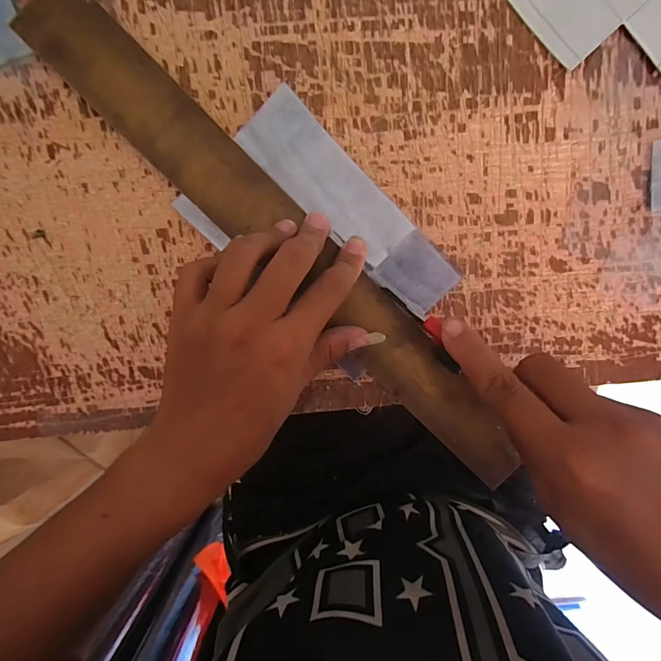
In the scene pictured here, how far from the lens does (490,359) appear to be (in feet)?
0.656

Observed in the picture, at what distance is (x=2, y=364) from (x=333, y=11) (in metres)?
0.324

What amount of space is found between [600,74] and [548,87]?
37 millimetres

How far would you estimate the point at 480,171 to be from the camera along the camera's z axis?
9.94 inches

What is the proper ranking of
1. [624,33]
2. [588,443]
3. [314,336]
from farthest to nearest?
1. [624,33]
2. [314,336]
3. [588,443]

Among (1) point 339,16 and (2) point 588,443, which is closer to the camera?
(2) point 588,443

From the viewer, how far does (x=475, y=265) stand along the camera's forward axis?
0.853 ft

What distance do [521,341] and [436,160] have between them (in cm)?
14.1

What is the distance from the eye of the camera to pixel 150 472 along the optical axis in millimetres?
208

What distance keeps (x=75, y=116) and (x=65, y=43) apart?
1.54 inches

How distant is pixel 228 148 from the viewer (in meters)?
0.247

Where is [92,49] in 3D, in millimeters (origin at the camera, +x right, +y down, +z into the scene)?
(-144, -171, 240)

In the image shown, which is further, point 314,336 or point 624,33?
point 624,33

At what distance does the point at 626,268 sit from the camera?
25.8 centimetres

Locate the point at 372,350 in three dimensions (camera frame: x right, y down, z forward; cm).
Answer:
(3.0, 1.4, 26.0)

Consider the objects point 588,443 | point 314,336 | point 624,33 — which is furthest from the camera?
point 624,33

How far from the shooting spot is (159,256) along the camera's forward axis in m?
0.262

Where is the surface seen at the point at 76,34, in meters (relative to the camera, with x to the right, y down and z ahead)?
(-0.153, -0.179, 0.239)

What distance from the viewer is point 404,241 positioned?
0.254m

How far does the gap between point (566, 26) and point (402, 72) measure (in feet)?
0.360

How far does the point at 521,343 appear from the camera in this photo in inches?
10.51

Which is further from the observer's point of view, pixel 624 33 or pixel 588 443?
pixel 624 33

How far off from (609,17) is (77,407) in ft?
1.456
